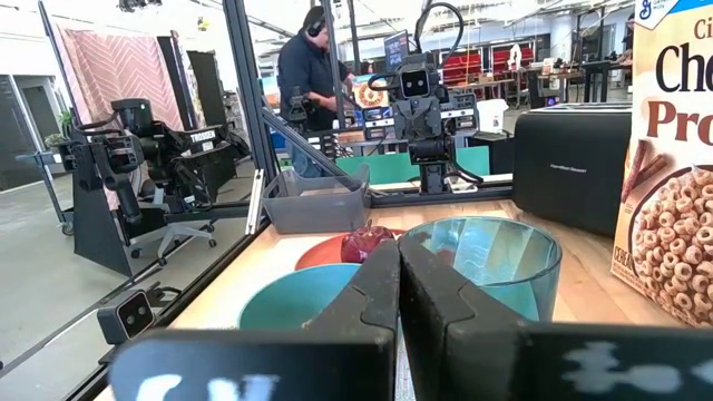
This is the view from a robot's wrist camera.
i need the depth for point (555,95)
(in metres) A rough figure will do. 4.18 m
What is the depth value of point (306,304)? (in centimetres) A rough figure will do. 38 cm
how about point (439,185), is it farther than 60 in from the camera no
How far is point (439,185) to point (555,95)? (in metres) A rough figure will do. 4.21 m
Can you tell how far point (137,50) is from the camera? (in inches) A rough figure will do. 123 in
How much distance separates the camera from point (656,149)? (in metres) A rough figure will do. 0.36 m
